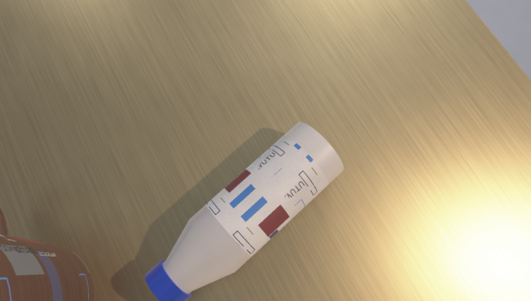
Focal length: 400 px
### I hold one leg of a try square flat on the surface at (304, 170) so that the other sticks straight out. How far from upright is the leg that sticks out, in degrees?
Approximately 18 deg.

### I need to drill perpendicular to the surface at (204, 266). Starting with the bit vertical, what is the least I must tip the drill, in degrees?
Approximately 32 deg.

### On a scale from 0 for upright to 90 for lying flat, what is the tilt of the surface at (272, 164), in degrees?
Approximately 64 deg.

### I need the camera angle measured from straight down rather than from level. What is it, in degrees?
Approximately 15 deg.

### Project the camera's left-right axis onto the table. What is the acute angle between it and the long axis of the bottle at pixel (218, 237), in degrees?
Approximately 42 deg.

